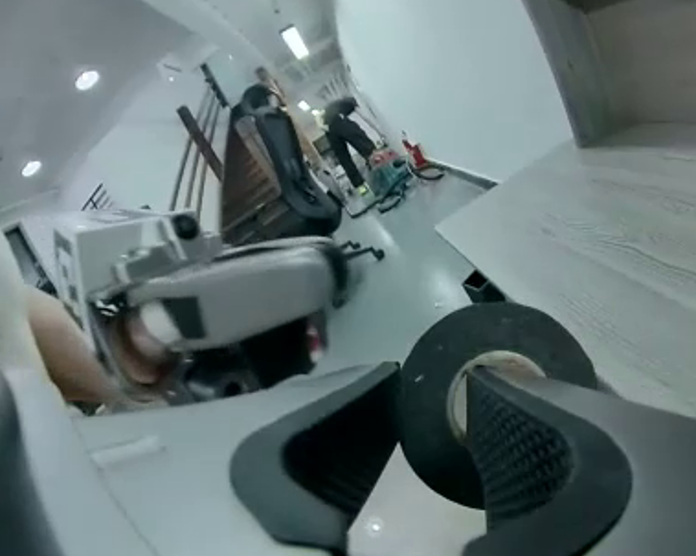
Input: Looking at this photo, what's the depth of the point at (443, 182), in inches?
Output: approx. 81.0 inches
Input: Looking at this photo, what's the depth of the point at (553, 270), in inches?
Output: approx. 9.2 inches
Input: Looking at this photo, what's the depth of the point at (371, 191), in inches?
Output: approx. 112.1 inches
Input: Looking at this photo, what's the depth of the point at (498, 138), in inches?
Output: approx. 38.9 inches
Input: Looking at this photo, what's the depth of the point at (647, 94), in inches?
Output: approx. 8.9 inches
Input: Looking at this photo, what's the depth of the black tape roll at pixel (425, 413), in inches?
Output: approx. 4.2 inches
